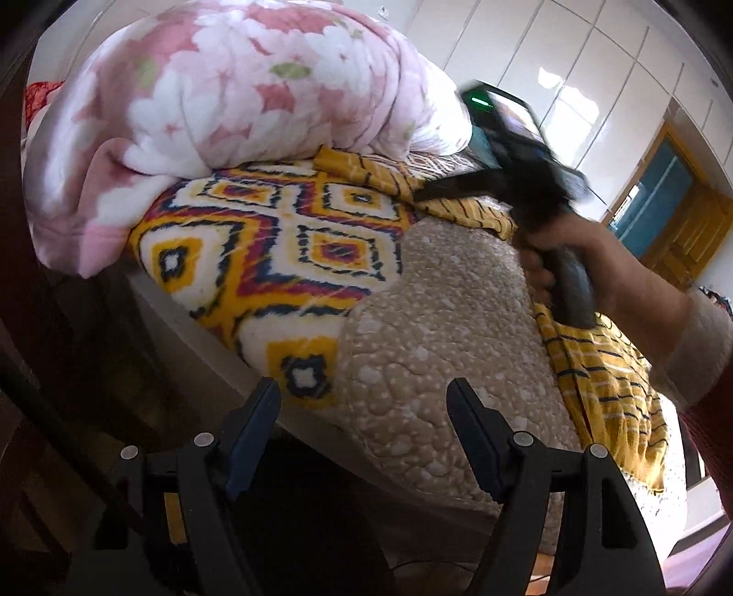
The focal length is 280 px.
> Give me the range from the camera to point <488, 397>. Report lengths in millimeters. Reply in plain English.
From where the picture was taken, point <488, 397> is about 171 mm away.
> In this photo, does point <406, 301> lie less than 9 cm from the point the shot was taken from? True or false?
False
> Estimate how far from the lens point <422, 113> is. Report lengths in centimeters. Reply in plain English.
Seen from the camera, point <422, 113> lies at a depth of 40.1 cm.
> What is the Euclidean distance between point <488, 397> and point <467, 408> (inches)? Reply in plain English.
The actual distance between point <488, 397> and point <467, 408> is close to 3.9 in.
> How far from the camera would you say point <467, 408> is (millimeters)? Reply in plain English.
Seen from the camera, point <467, 408> lies at a depth of 88 mm.
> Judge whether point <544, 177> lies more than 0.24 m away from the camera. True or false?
False
